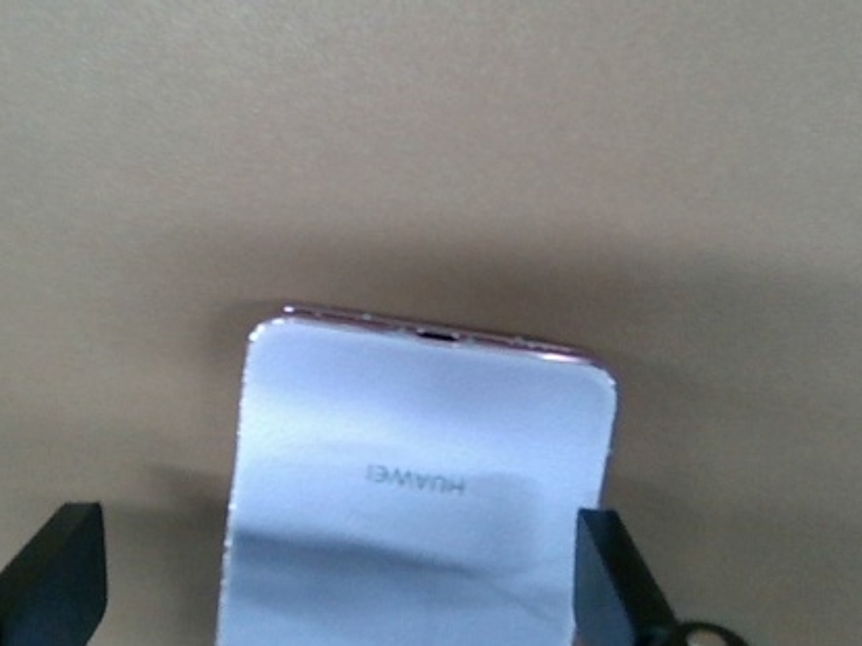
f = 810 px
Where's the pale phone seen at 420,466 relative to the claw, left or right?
Right.
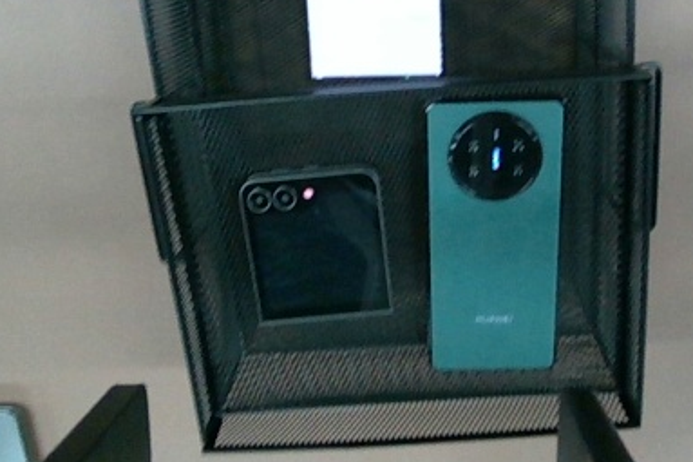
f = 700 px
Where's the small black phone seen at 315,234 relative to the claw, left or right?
Left.
